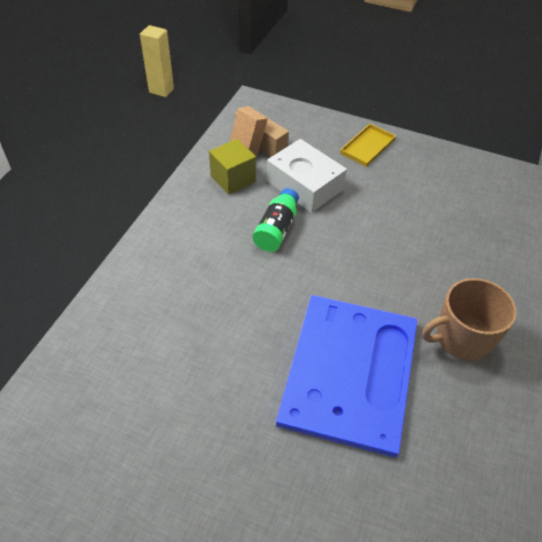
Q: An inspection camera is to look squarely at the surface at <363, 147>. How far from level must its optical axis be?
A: 90°
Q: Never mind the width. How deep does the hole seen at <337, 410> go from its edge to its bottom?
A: 1.0 centimeters
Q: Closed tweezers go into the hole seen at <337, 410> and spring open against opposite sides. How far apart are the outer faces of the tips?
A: 1.3 centimeters
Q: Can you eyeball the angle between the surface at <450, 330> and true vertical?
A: 4°
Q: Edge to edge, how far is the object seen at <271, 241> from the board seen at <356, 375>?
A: 9.6 centimeters
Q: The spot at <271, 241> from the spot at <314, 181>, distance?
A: 13.0 centimeters
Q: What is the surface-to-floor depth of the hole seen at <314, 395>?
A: 0.4 centimeters
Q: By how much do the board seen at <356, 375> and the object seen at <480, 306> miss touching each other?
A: 1.4 centimeters
